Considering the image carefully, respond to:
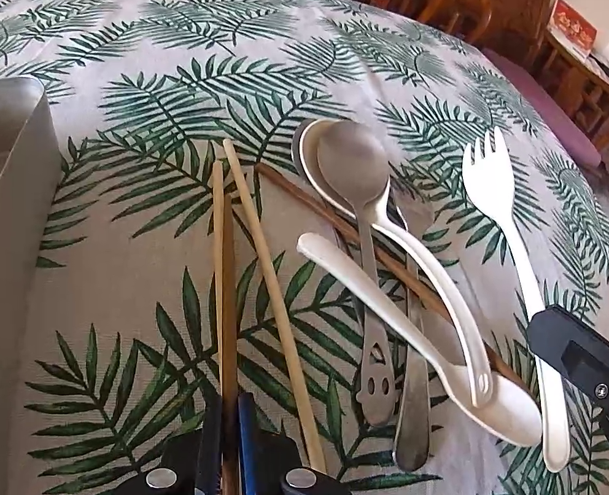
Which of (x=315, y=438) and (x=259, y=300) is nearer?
(x=315, y=438)

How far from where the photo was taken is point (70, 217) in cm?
16.0

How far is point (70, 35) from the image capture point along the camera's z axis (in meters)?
0.28

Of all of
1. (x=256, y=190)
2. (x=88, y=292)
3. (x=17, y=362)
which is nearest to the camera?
(x=17, y=362)

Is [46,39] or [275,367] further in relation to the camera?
[46,39]

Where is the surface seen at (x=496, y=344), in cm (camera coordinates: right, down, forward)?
(11.3, 5.0, 19.3)

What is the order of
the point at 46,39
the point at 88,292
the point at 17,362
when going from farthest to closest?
1. the point at 46,39
2. the point at 88,292
3. the point at 17,362

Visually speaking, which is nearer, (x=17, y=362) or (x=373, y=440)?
(x=17, y=362)

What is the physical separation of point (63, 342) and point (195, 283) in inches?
2.47

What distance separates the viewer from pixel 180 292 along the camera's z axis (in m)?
0.15

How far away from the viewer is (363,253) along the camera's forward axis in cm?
18.5

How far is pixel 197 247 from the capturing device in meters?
0.17

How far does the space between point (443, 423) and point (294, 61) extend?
30.4 cm

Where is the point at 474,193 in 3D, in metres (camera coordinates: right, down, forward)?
(0.072, -0.025, 0.147)

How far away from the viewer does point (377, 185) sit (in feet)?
0.70

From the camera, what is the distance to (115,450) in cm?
10.9

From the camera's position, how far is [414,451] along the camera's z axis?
0.14 metres

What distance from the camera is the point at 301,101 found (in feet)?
0.88

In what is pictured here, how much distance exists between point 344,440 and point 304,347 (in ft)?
0.14

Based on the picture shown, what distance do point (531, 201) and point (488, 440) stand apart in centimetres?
23.7

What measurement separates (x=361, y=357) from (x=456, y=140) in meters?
0.24

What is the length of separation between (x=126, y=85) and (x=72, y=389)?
215mm

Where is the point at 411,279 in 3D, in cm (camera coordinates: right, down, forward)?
(5.5, 1.5, 18.9)
